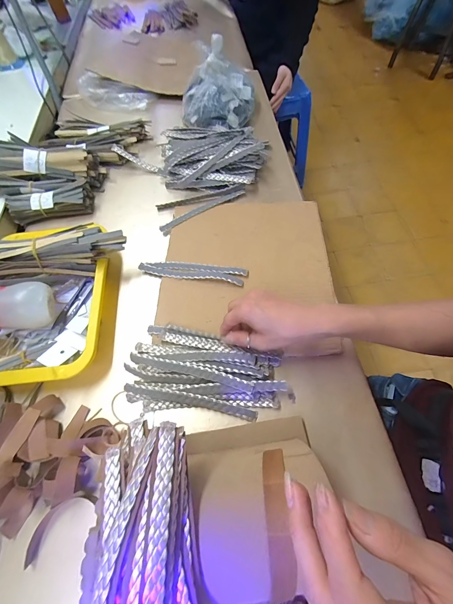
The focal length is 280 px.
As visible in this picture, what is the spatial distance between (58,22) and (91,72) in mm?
427

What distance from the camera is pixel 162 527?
0.196 metres

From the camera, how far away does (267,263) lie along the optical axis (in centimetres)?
45.1

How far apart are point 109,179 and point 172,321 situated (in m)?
0.364

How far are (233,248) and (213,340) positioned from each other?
0.165m

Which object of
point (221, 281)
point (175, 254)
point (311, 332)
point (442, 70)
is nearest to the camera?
point (311, 332)

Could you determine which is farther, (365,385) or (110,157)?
(110,157)

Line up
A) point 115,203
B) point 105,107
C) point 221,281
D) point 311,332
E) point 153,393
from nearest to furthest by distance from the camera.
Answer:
point 311,332 < point 153,393 < point 221,281 < point 115,203 < point 105,107

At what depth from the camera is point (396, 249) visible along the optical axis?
1.305 metres

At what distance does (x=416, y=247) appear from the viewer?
1314 millimetres

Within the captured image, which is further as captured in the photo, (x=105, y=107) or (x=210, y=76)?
(x=105, y=107)

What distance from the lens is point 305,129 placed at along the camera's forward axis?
1361mm

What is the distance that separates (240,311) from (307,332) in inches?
3.12

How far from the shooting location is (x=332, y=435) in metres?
0.335

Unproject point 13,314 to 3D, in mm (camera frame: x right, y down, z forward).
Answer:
(-293, 17, 383)

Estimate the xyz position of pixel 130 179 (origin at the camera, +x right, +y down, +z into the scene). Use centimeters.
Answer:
(-19.8, -25.3, 57.7)

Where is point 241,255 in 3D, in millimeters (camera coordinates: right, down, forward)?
(25, -77, 457)

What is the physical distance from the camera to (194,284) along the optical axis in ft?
1.432

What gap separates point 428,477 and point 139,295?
445mm

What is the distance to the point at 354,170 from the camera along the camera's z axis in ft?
4.921

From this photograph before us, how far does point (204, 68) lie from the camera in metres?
0.594

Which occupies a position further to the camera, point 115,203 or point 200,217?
point 115,203

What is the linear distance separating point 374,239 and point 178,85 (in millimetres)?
1057
